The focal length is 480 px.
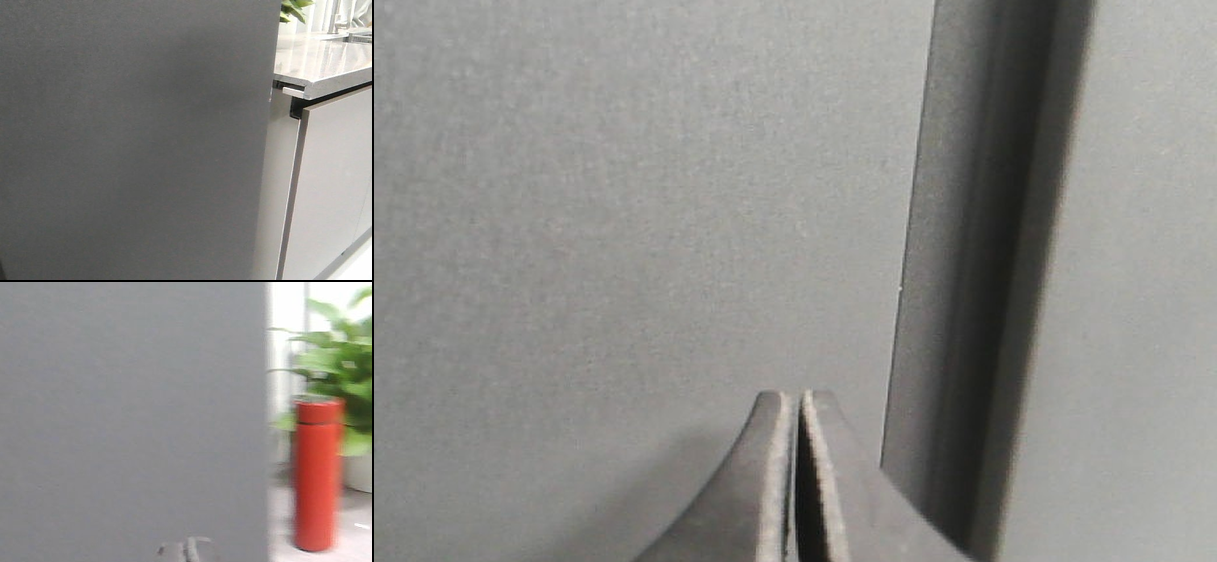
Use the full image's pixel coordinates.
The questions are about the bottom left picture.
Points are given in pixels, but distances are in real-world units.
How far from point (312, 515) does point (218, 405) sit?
427mm

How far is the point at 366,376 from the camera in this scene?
2.906ft

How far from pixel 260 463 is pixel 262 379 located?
6.9cm

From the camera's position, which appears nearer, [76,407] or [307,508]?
[76,407]

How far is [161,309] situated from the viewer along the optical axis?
34.6 cm

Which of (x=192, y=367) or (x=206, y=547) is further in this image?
(x=192, y=367)

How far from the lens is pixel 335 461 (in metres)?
0.72

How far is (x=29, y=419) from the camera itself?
1.097ft

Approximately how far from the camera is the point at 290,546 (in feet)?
2.50

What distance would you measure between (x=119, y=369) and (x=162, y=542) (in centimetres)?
14.4

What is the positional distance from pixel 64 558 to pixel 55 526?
0.03 metres

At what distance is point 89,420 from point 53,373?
42 millimetres

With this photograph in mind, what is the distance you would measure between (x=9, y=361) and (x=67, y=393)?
43mm

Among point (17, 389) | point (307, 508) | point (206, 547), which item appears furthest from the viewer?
point (307, 508)

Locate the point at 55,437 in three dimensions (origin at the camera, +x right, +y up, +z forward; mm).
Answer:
(-93, -11, 342)

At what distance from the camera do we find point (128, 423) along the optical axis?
14.08 inches

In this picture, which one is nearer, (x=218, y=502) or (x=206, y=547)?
(x=206, y=547)

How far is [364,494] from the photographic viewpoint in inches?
37.63

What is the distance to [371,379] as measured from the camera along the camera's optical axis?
0.86 metres

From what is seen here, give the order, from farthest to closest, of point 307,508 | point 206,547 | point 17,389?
point 307,508, point 17,389, point 206,547

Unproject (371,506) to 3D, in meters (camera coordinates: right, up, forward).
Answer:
(0.346, -0.159, 0.896)

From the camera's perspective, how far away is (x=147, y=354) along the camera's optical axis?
350mm

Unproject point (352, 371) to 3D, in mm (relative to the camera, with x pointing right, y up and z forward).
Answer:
(309, 93, 902)
